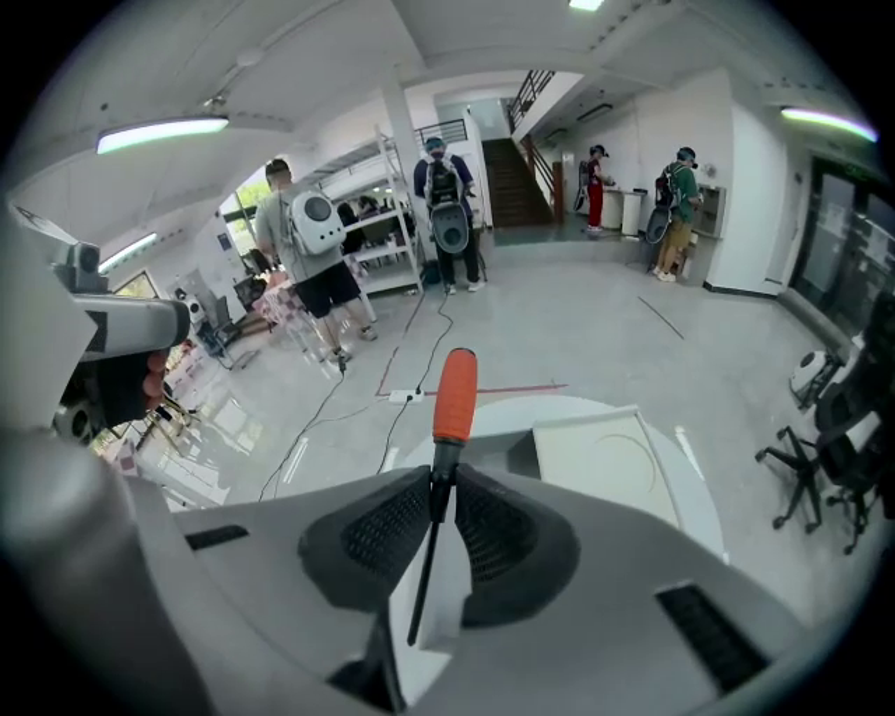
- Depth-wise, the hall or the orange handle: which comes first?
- Closer: the orange handle
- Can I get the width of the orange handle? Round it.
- Just about 2 centimeters.
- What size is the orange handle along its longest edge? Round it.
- I'd guess 5 centimeters.
